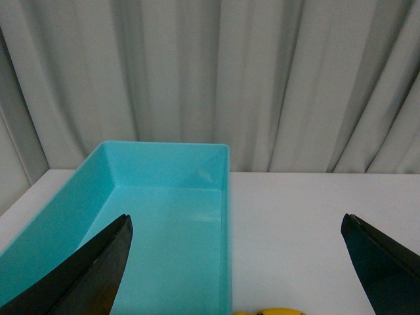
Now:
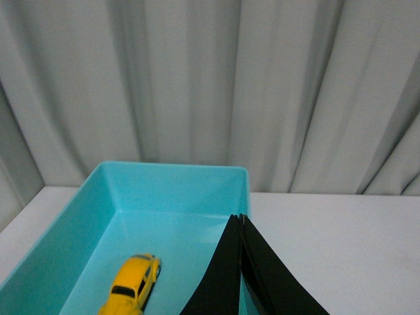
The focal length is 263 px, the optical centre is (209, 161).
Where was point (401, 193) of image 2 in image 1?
[365, 171]
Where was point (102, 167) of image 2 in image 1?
[103, 145]
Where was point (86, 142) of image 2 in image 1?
[88, 127]
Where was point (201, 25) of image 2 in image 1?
[188, 24]
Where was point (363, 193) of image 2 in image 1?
[332, 171]
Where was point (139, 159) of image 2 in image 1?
[135, 140]
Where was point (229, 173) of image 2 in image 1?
[213, 150]
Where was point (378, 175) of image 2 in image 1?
[344, 154]
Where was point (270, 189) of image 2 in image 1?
[251, 169]
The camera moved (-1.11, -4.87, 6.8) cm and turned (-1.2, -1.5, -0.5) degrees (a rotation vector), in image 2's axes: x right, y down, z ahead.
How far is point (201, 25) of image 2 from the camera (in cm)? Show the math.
In image 1: (188, 24)
Lens distortion: small
Corrected for the turn = (188, 24) rotated by (1.2, 1.5, 0.5) degrees = (196, 17)
Shift in y = 17 - 25 = -8 px, too small to triangulate
Estimated depth ~ 34.1 cm
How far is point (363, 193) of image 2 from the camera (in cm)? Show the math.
In image 1: (332, 171)
Lens distortion: small
Corrected for the turn = (332, 171) rotated by (1.2, 1.5, 0.5) degrees = (340, 167)
Shift in y = 167 - 193 = -26 px
Pixels from centre = 167 - 161 = 6 px
Depth = (focal length * move down - pixels from centre * move ahead) / shift = (263 * (-4.87) - 6 * 6.8) / (-26) = (-1280.81 - 40.8) / (-26) = -1321.61 / (-26) = 50.8 cm
